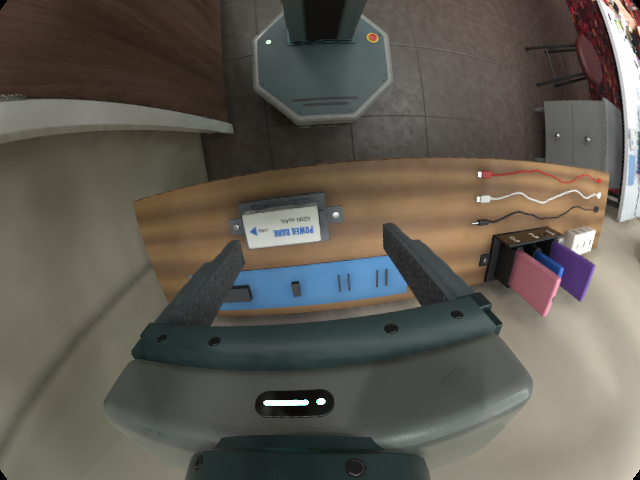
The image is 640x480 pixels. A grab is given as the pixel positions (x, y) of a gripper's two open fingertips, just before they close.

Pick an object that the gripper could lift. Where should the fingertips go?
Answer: [[284, 290], [307, 285]]

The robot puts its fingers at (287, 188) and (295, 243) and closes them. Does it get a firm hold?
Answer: Yes

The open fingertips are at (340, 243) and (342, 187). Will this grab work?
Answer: No

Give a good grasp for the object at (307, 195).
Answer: [[292, 185], [293, 245]]

